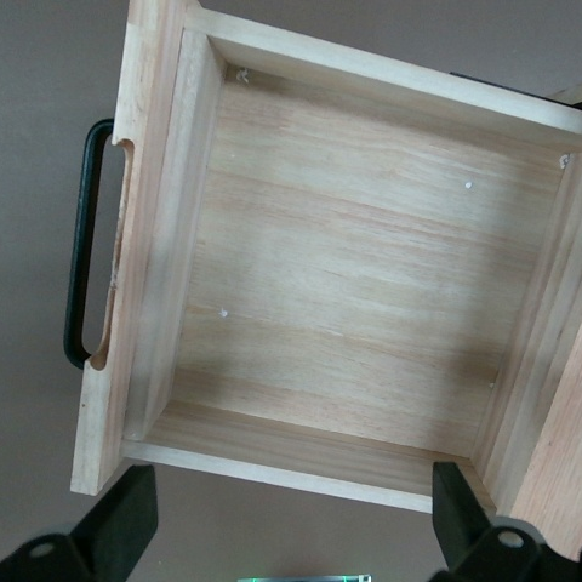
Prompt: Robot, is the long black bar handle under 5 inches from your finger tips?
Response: no

